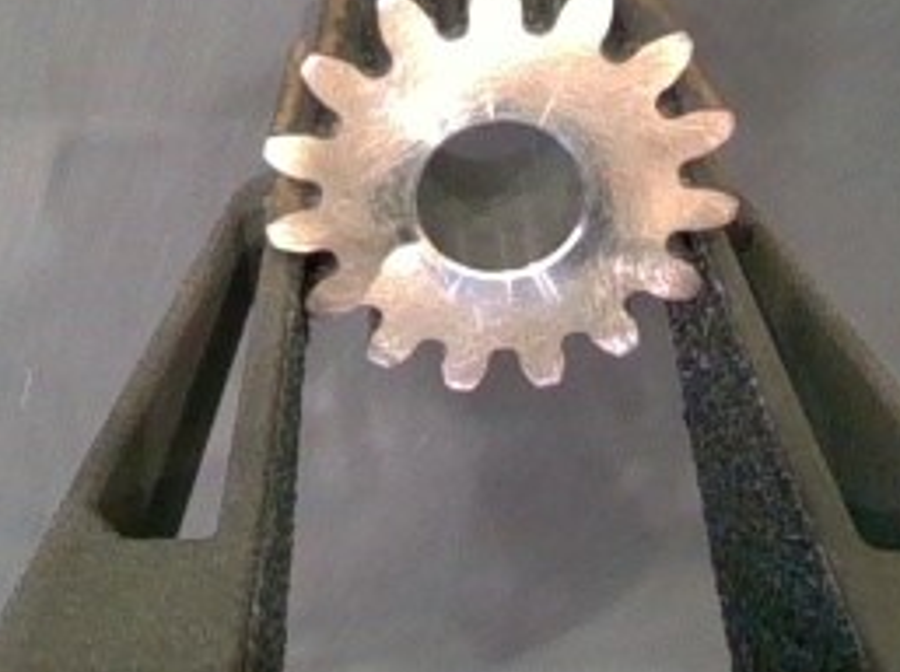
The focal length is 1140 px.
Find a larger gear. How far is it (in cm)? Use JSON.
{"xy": [502, 75], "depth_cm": 9.6}
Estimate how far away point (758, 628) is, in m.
0.088
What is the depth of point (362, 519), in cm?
17.9
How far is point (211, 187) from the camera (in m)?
0.154
